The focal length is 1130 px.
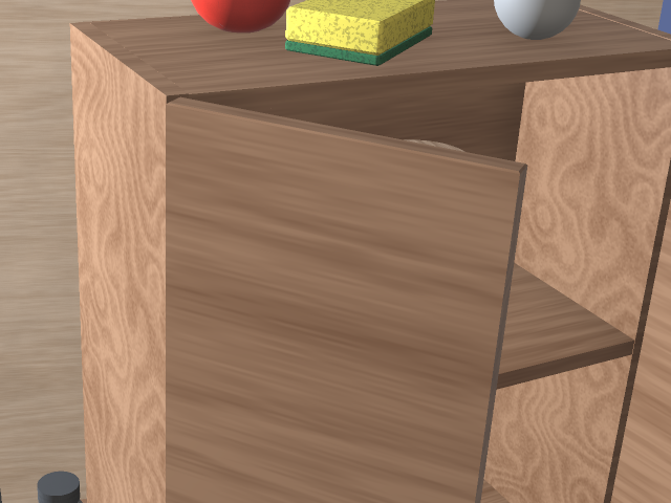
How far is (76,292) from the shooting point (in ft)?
3.824

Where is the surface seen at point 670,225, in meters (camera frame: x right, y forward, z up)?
(0.241, 0.812, 0.018)

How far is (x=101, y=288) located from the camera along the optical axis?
0.743 m

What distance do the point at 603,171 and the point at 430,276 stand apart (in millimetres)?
350

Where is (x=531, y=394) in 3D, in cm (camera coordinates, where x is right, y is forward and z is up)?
(16.9, 97.7, -12.4)

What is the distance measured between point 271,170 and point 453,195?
0.313 feet

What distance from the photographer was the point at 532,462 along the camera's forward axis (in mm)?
990

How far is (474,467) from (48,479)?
0.375 meters

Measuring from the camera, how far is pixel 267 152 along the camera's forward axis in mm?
561

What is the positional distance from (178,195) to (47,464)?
0.741m

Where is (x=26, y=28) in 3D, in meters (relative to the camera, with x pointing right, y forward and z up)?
(-0.287, 1.044, 0.207)

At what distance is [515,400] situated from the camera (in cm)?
99.8

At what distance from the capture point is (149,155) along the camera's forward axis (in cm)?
62.1

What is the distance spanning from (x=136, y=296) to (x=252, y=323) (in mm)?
108

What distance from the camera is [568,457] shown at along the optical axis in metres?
0.944

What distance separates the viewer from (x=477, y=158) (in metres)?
0.525

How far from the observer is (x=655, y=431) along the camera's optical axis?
86.1 centimetres
